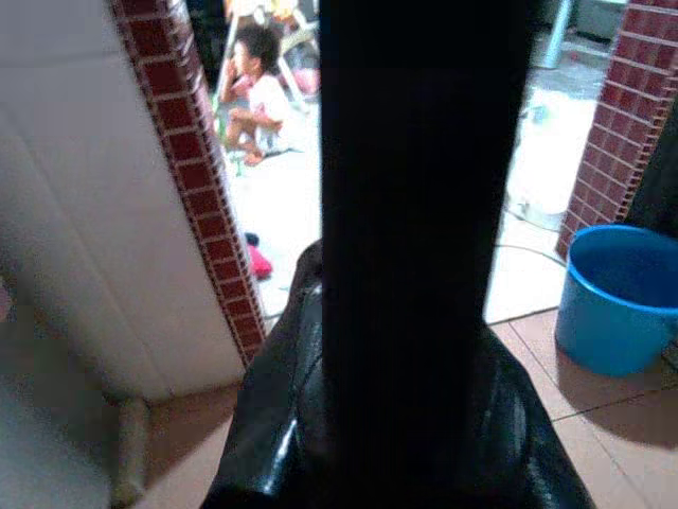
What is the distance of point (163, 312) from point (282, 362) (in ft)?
2.83

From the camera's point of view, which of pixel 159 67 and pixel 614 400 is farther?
pixel 614 400

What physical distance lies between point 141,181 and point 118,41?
0.20m

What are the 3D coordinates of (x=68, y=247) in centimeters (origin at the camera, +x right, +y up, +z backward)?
(-45.7, 0.4, -72.9)

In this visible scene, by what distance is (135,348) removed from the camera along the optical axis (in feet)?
2.93

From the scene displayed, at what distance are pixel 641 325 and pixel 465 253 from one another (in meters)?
0.95

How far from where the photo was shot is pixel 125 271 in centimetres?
78.0

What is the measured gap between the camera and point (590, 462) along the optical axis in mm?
826

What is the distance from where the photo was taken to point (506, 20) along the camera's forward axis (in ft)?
0.14

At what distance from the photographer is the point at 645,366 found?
935 mm

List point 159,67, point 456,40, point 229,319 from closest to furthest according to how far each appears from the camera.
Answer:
point 456,40 < point 159,67 < point 229,319

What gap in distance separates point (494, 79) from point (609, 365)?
1.08 metres

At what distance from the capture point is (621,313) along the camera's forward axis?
0.82m

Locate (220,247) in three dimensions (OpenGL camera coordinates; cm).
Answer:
(-21.7, 0.5, -78.9)

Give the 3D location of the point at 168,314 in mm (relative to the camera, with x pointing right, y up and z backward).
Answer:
(-339, -126, -857)

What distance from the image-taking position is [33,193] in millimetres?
662

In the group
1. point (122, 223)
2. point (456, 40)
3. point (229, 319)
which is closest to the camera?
point (456, 40)

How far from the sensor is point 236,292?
2.810 feet

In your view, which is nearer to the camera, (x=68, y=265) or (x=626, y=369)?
(x=68, y=265)

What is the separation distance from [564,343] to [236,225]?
2.567 ft

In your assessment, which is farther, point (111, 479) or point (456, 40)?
point (111, 479)

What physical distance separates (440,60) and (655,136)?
3.590 ft

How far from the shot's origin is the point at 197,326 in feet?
2.92
